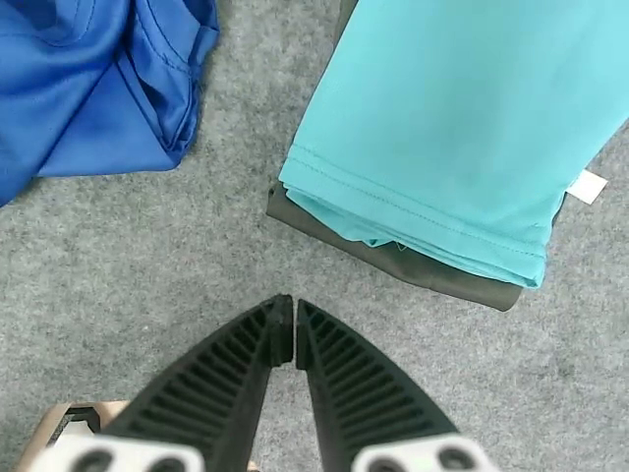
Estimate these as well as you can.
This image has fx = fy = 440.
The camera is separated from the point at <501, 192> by 22.2 cm.
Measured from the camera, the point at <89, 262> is 24.8 cm away.
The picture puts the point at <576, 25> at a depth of 20.3 cm.
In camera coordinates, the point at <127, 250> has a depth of 25.0 cm.
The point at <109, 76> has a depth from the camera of 21.8 cm.
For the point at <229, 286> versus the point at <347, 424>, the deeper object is the point at <229, 286>.
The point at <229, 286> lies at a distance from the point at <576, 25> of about 22.2 cm.
